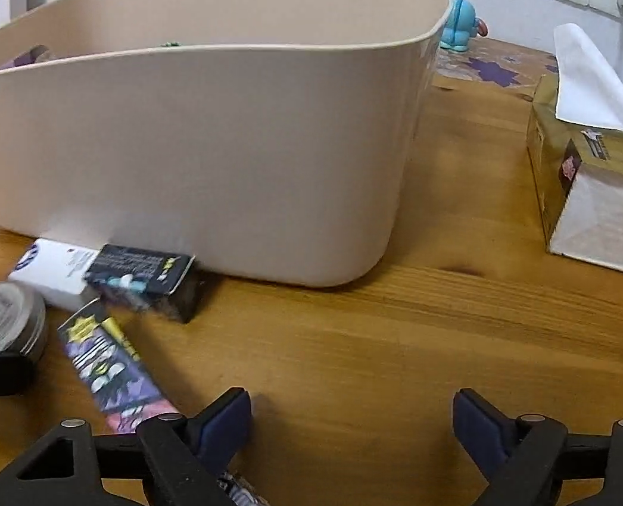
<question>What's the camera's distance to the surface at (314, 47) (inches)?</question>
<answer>Approximately 4.6 inches</answer>
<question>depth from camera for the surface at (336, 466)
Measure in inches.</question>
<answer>Approximately 5.9 inches</answer>
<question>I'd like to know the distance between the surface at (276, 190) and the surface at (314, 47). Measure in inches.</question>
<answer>Approximately 2.3 inches</answer>
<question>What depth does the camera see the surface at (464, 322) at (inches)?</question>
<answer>Approximately 7.7 inches</answer>
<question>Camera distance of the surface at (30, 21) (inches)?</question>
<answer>Approximately 10.2 inches</answer>
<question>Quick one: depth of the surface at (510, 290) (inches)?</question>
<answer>Approximately 8.2 inches</answer>
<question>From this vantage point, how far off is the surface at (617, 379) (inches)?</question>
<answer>Approximately 6.6 inches</answer>
